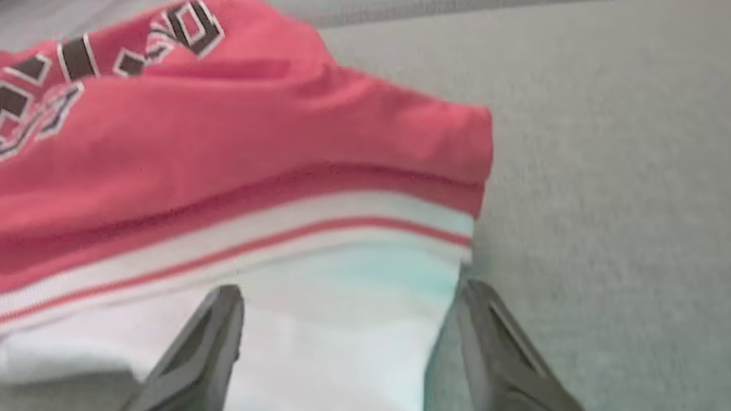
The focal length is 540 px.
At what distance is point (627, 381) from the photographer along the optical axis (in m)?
0.137

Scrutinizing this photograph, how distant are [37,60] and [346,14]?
0.336m

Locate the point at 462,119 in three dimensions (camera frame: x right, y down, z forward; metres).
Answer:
(0.028, -0.025, 0.159)

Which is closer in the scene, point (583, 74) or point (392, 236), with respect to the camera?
point (392, 236)

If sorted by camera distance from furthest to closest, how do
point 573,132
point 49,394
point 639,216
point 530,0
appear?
point 530,0, point 573,132, point 639,216, point 49,394

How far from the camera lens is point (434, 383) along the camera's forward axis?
141 mm

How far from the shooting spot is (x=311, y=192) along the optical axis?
17.1 centimetres

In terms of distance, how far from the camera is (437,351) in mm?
148

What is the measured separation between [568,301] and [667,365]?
0.030 meters

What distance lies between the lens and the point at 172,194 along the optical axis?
0.172 meters

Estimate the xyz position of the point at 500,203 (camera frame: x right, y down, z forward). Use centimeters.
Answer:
(4.8, 0.0, 19.3)

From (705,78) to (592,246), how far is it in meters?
0.131

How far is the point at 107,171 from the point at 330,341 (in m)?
0.096

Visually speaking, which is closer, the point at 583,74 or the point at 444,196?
the point at 444,196

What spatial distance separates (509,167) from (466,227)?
0.053 m

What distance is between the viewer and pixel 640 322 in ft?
0.490

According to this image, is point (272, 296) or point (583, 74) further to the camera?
point (583, 74)

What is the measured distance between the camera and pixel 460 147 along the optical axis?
159 millimetres

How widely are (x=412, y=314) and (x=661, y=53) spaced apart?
0.209m

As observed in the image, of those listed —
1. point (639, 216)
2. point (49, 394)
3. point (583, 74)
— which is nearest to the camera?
point (49, 394)

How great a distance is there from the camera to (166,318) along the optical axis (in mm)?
157

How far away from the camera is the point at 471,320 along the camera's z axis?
97 mm

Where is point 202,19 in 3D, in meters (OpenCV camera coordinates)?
(-0.080, -0.091, 0.270)
